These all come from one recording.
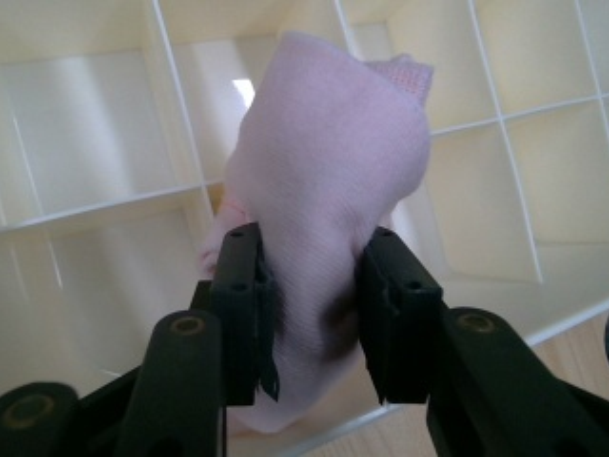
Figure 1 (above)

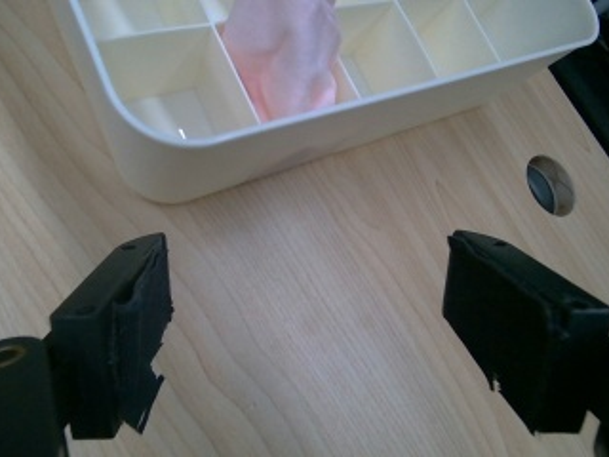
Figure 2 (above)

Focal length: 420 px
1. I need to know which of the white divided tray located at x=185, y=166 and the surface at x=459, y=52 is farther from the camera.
The surface at x=459, y=52
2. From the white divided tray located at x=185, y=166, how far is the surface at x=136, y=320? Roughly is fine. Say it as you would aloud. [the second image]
Four inches
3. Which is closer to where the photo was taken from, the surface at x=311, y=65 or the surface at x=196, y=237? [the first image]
The surface at x=311, y=65
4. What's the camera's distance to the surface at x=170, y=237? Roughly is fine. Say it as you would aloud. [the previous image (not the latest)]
Six inches
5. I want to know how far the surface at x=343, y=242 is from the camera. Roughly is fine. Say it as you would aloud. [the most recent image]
Nine inches
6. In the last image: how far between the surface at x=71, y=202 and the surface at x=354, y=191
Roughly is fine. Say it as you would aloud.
Six inches
